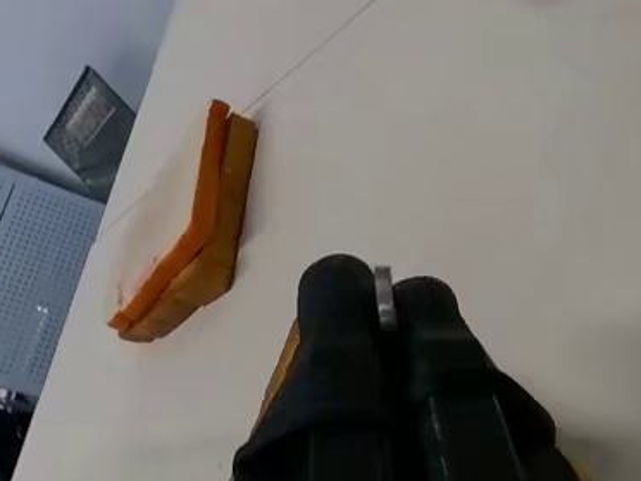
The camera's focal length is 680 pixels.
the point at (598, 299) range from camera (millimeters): 151
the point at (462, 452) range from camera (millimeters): 62
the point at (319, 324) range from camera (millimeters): 84
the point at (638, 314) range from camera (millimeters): 141
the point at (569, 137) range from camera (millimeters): 181
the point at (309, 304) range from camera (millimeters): 90
